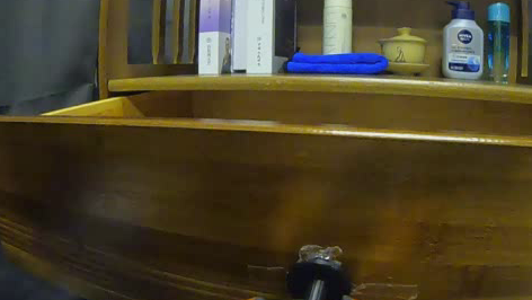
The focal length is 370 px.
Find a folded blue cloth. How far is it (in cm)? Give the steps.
Location: (337, 60)
Edge pixels: (286, 63), (388, 64)
Size in the image = √((388 − 286)² + (64 − 63)²) = 102 px
Real size ≈ 13.5 cm
Distance = focal length × real size / size in the image = 370 × 13.5 / 102 = 49.0 cm
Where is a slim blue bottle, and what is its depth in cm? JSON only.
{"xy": [498, 41], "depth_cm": 48.4}
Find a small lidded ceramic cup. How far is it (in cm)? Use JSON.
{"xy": [404, 49], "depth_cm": 51.1}
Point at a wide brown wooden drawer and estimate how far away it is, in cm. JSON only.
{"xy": [371, 213], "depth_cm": 13.8}
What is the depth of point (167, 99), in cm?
40.0
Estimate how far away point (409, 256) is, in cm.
14.1
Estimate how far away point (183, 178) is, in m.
0.148
